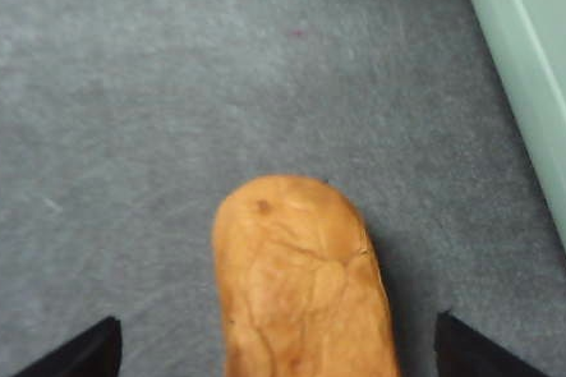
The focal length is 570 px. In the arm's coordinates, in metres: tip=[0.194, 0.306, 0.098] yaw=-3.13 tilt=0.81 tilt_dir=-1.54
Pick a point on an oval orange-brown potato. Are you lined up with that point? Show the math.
Oval orange-brown potato: pixel (311, 369)
Going straight down, the gripper lands at: (281, 356)
Error right in the image ~ 0.008 m
Error up in the image ~ -0.003 m
Image right, in the arm's axes = (cos(yaw), sin(yaw)) = (cos(-3.13), sin(-3.13)) = (-1.000, -0.012)
Image up, in the arm's axes = (-sin(yaw), cos(yaw)) = (0.012, -1.000)
Move = error right * image right + error up * image up = 0.008 * (-1.000, -0.012) + (-0.003) * (0.012, -1.000) = (-0.008, 0.003) m
Goal = tip + move = (0.194, 0.306) + (-0.008, 0.003) = (0.186, 0.309) m
Distance to move = sqrt((-0.008)**2 + 0.003**2) = 0.009 m
Lined up (within 0.02 m)? 0.009 < 0.02, so yes
